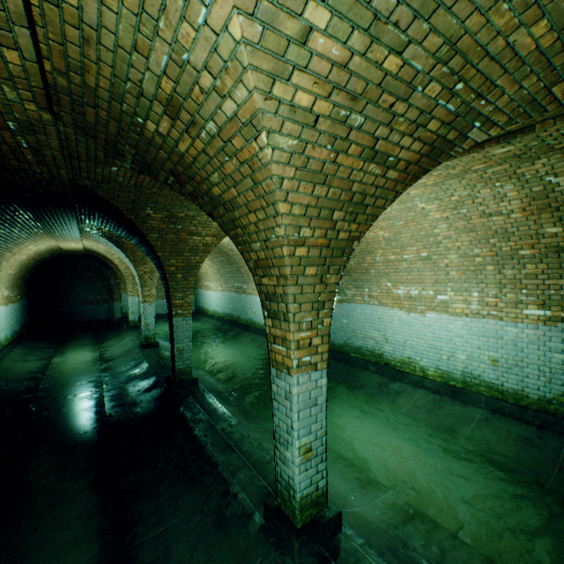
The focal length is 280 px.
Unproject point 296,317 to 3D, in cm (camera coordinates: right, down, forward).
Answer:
(14, 35, 276)

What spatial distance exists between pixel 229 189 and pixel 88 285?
20082 millimetres

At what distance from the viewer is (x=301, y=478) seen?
2.90 metres

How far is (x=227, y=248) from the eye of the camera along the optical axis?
1345 cm

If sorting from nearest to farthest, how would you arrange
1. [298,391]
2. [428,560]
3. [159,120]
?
[159,120] → [298,391] → [428,560]

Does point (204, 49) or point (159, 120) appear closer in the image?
point (204, 49)

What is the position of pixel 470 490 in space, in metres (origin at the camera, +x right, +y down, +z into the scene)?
(2.82, 3.12, 4.23)

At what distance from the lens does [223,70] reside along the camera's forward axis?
1611 mm

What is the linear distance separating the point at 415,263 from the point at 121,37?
6.65m

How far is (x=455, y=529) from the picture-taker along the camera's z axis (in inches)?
142

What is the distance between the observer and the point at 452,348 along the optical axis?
632 centimetres

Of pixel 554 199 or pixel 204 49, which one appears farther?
pixel 554 199

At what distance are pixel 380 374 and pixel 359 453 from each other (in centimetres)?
294

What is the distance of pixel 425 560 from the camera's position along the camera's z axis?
9.93ft

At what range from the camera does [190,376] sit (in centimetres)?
723

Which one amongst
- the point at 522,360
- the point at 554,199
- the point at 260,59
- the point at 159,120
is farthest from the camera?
the point at 522,360

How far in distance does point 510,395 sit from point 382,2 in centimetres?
669

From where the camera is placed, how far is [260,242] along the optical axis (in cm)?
276

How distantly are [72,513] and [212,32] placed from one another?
583cm

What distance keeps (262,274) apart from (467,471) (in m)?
4.85

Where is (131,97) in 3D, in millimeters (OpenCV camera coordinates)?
(-1149, -1412, 2156)

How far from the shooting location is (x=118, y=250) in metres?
10.3

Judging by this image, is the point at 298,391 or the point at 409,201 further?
the point at 409,201
